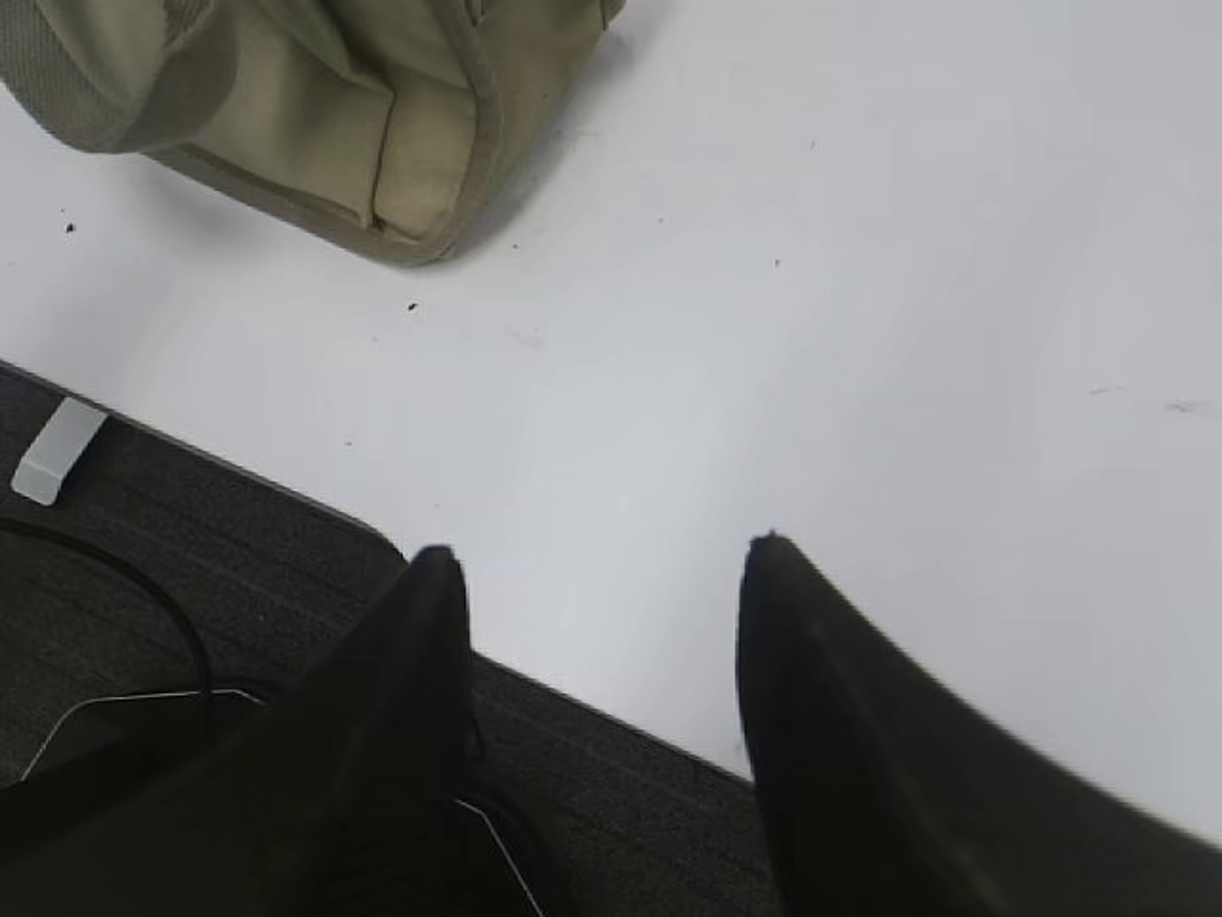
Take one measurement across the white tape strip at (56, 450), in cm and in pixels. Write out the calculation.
Actual span ≈ 5.8 cm
Endpoints: (36, 437), (78, 464)
Span in the image = √((78 − 36)² + (464 − 437)²) = 50 px
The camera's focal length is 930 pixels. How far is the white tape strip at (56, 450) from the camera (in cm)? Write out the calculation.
Distance = focal length × actual span / span in the image = 930 × 5.8 / 50 = 107.9 cm
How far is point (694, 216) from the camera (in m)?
0.379
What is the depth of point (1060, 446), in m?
0.338
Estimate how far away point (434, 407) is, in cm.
34.7
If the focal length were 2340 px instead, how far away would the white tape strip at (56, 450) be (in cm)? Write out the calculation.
Distance = focal length × actual span / span in the image = 2340 × 5.8 / 50 = 271.4 cm
